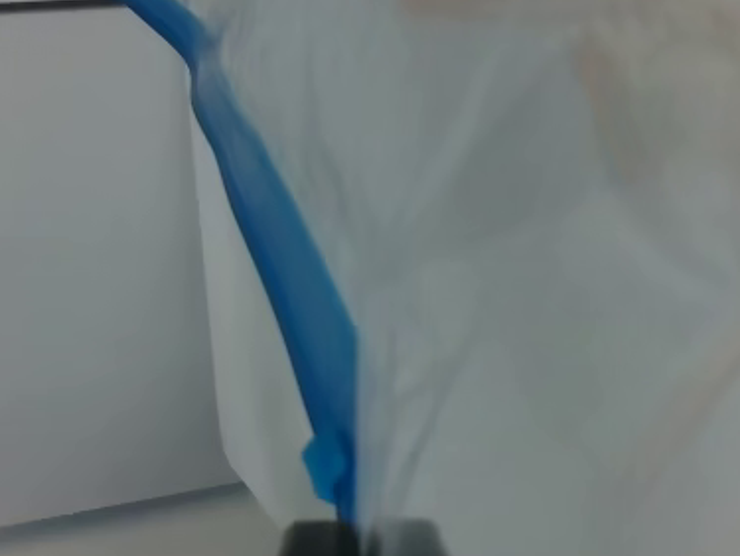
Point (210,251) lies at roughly 82.9 centimetres from the camera.
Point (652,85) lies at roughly 34.1 centimetres from the camera.
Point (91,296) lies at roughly 82.5 centimetres from the camera.
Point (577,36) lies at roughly 36.6 centimetres from the camera.
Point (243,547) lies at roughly 145.3 centimetres from the camera.
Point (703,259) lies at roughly 32.4 centimetres from the camera.
